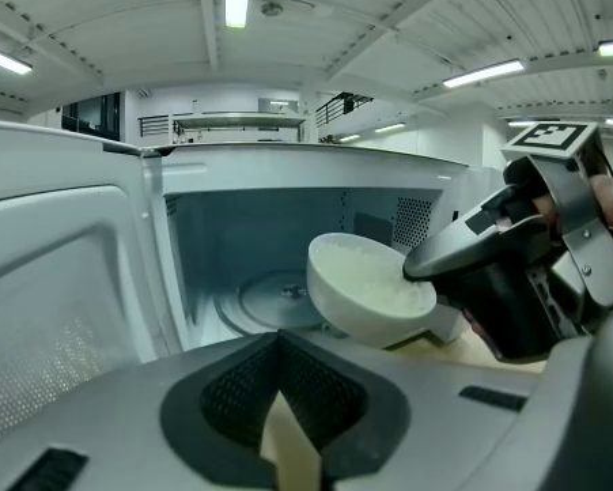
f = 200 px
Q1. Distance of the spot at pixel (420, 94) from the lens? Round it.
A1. 346 cm

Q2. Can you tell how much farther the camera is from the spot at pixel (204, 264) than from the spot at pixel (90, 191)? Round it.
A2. 29 cm

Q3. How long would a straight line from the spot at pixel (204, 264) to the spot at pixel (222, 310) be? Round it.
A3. 12 cm

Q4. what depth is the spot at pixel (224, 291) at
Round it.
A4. 32 cm

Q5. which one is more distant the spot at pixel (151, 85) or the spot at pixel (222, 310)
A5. The spot at pixel (151, 85)

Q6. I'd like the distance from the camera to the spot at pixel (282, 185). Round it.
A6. 15 cm

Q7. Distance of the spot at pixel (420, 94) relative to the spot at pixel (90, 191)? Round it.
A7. 524 cm

